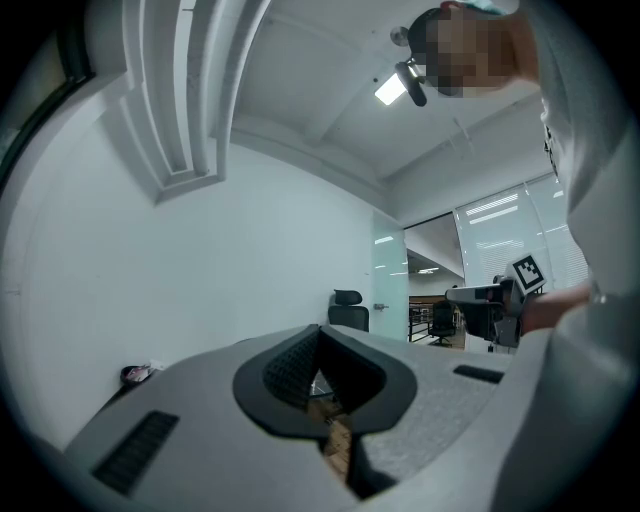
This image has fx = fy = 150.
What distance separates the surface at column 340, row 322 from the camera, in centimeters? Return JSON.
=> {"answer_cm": 131.5}
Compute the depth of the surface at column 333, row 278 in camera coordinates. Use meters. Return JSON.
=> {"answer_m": 1.626}
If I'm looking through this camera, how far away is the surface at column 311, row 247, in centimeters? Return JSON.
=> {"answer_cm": 155.6}
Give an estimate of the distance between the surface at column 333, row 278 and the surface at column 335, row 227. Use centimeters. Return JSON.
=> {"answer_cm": 60.5}
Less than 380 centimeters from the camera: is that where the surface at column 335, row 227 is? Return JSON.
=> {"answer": true}
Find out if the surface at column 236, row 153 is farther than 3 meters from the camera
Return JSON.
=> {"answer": false}
